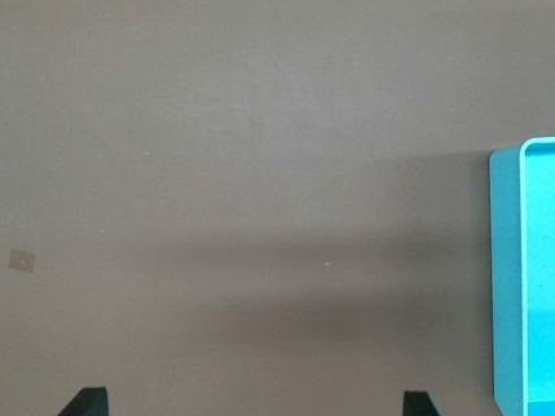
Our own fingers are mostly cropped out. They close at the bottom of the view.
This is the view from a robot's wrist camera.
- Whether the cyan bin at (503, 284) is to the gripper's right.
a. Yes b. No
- a
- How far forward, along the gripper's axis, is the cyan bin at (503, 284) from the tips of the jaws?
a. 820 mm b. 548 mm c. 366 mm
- c
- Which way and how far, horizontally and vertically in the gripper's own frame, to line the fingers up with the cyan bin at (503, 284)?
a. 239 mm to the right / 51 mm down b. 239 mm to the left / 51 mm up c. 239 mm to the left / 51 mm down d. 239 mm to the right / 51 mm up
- a
